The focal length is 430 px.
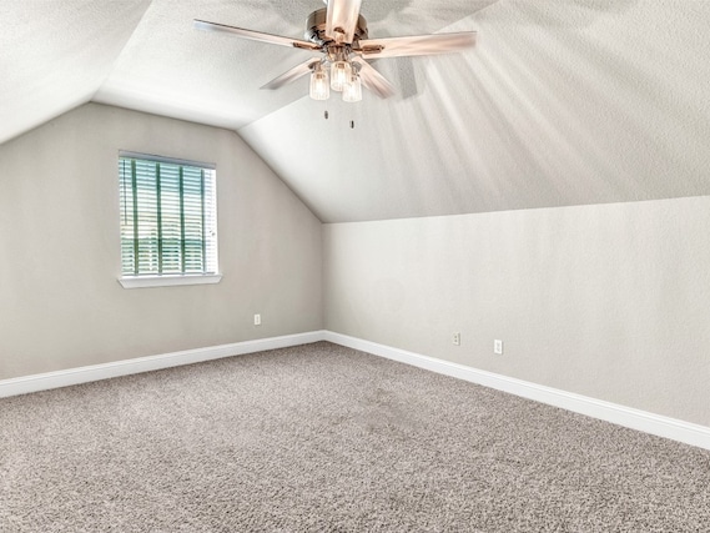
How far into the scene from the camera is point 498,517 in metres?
1.85

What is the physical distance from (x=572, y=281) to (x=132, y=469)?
2.99 meters

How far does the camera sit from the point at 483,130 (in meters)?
2.87

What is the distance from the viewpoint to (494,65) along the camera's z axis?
237cm

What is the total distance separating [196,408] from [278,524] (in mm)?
1534

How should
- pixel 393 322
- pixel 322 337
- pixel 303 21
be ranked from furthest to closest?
1. pixel 322 337
2. pixel 393 322
3. pixel 303 21

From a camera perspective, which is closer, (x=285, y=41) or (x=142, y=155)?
(x=285, y=41)

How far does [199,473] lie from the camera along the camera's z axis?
2.20 metres

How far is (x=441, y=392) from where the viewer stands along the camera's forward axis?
135 inches

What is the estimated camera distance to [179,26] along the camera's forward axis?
2.33 metres

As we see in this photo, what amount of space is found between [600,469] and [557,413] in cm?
77

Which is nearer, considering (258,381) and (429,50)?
(429,50)

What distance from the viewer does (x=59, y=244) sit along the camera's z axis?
3.55 meters

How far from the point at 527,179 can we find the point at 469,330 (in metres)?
1.38

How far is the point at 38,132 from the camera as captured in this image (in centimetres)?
344

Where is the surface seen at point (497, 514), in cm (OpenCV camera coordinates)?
(61, 107, 187)

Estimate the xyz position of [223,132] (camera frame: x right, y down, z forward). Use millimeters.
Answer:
(-1366, -1391, 4474)

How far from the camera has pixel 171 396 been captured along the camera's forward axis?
11.0 feet

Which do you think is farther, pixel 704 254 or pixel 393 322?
pixel 393 322

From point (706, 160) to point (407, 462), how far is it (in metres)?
2.25

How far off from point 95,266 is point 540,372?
378cm

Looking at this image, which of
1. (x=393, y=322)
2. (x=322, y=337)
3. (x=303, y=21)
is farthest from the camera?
(x=322, y=337)

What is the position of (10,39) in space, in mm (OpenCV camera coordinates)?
(-1273, -839, 1577)
